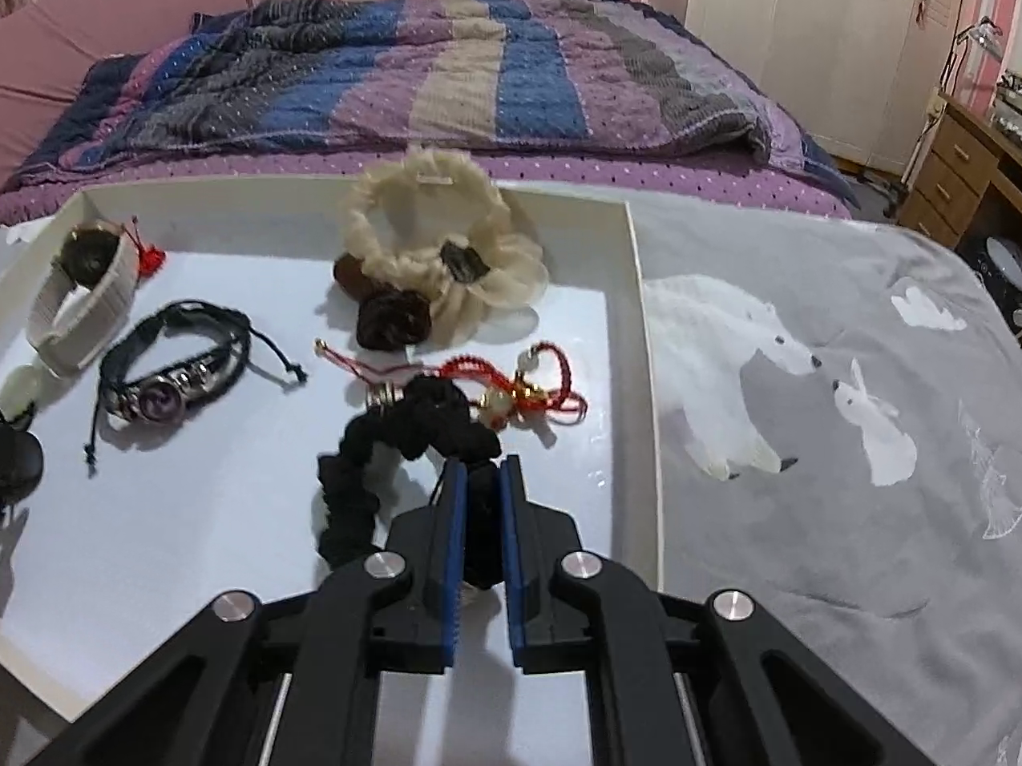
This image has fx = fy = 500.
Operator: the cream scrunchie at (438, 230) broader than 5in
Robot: no
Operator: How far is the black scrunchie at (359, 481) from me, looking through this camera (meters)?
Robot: 0.139m
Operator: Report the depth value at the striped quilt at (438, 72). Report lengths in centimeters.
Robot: 101.0cm
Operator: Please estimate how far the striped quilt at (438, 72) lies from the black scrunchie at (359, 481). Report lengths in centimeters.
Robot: 109.3cm
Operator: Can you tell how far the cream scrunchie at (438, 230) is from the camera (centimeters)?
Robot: 21.0cm
